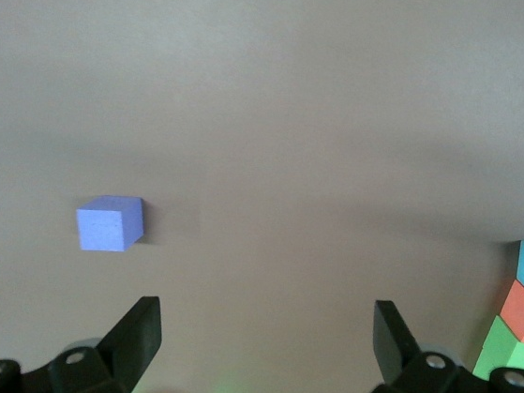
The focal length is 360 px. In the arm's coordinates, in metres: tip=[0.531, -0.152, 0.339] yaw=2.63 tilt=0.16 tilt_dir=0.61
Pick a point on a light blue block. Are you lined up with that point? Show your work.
Light blue block: pixel (110, 221)
Going straight down, the gripper lands at: (300, 167)
Gap right in the picture: about -0.257 m
Gap up in the picture: about -0.062 m
Picture right, in the arm's axes = (cos(yaw), sin(yaw)) = (cos(2.63), sin(2.63)) = (-0.872, 0.490)
Picture up, in the arm's axes = (-sin(yaw), cos(yaw)) = (-0.490, -0.872)
Move = gap right * picture right + gap up * picture up = -0.257 * (-0.872, 0.490) + (-0.062) * (-0.490, -0.872) = (0.254, -0.072) m
Goal = tip + move = (0.531, -0.152) + (0.254, -0.072) = (0.785, -0.224) m
Length of the move = sqrt(0.254^2 + (-0.072)^2) = 0.264 m
Lined up (within 0.02 m)? 0.264 >= 0.02, so no
